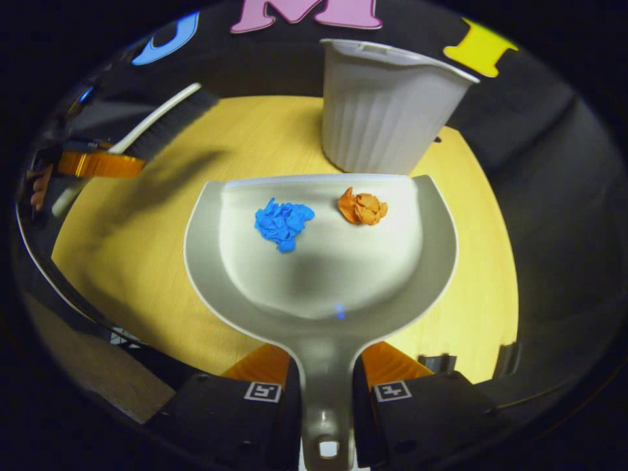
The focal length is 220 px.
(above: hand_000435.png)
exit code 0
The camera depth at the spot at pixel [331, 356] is 10cm.
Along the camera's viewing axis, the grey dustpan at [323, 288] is 16cm out.
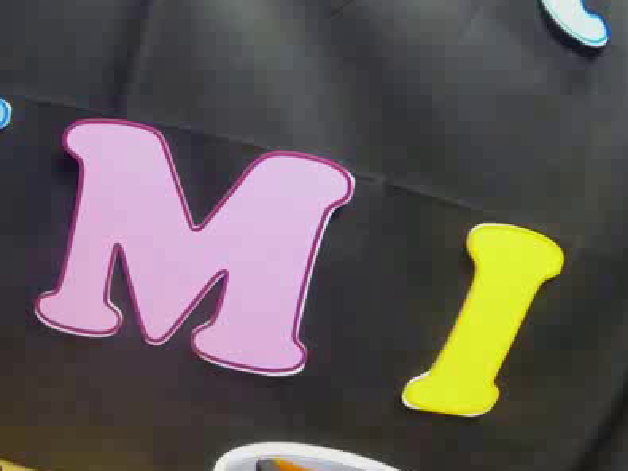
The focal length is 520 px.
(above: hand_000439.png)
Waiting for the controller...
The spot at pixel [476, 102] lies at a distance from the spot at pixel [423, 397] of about 45cm.
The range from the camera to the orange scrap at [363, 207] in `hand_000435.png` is 17cm.
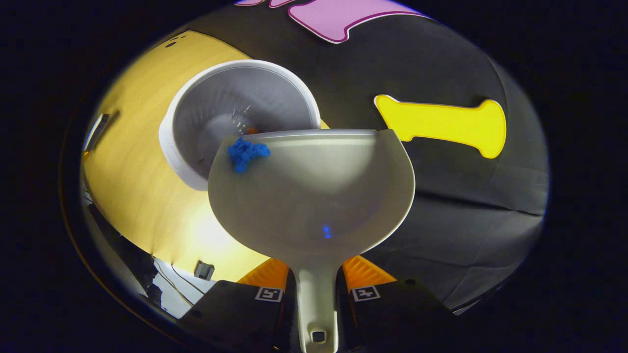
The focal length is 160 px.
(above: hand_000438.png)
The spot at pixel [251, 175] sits 17cm from the camera.
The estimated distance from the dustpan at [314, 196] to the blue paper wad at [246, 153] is 9cm.
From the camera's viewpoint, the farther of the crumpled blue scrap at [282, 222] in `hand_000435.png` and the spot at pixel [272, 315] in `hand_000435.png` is the crumpled blue scrap at [282, 222] in `hand_000435.png`.
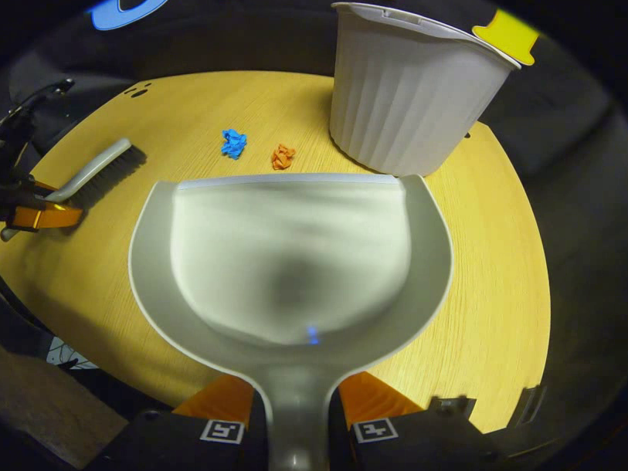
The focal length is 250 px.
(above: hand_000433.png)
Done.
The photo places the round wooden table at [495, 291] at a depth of 23cm.
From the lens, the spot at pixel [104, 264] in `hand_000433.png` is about 21cm away.
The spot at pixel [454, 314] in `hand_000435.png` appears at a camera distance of 21cm.
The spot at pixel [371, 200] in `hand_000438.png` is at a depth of 16cm.
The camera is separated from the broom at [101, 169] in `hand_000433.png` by 23cm.
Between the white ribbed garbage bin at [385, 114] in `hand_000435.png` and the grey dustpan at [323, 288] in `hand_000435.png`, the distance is 22cm.
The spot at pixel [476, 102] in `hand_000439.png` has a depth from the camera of 65cm.
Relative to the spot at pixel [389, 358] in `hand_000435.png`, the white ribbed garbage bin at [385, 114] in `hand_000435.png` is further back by 10cm.
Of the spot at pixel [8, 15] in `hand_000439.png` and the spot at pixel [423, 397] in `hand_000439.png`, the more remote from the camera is the spot at pixel [423, 397] in `hand_000439.png`.
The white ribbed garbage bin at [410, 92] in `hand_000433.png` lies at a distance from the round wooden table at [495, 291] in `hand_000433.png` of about 26cm.
